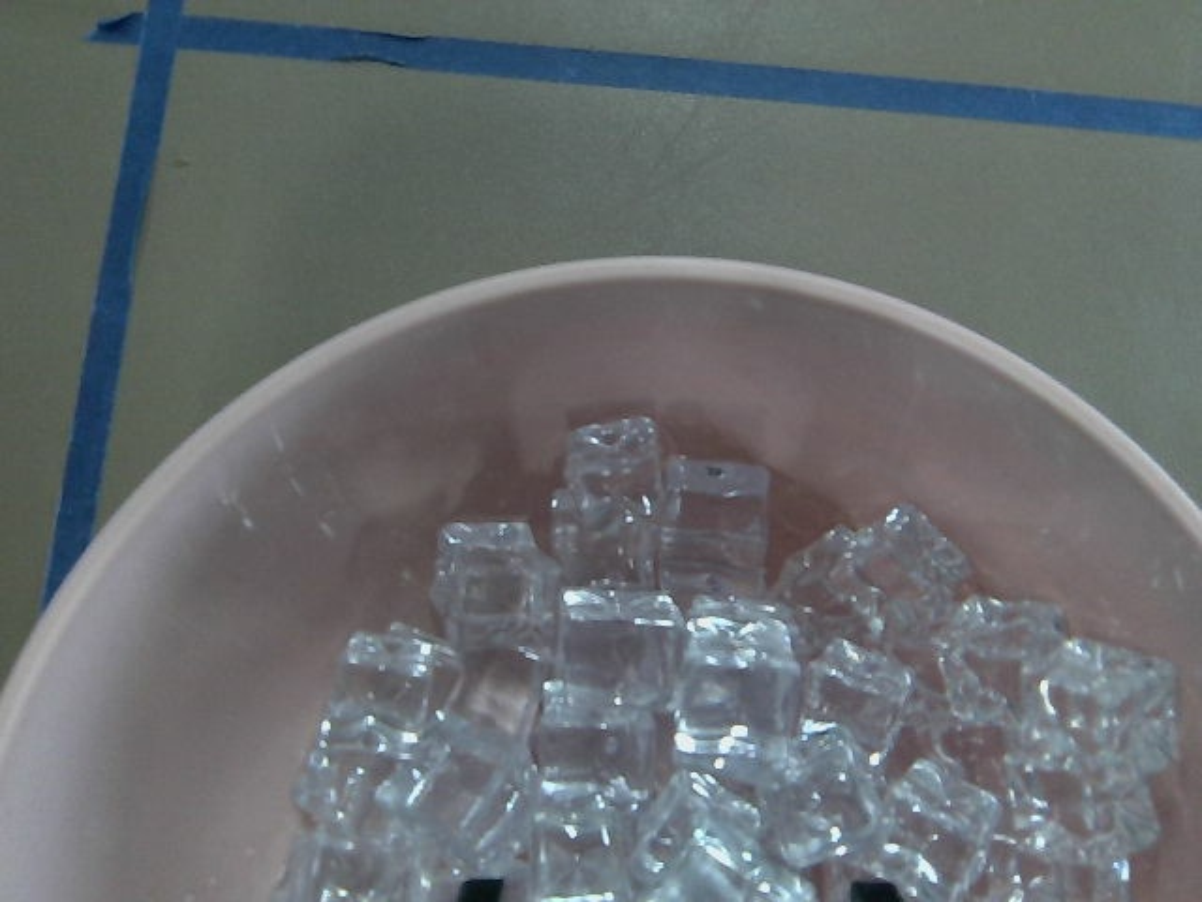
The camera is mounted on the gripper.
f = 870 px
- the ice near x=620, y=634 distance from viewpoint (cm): 17.8
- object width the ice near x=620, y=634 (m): 0.025
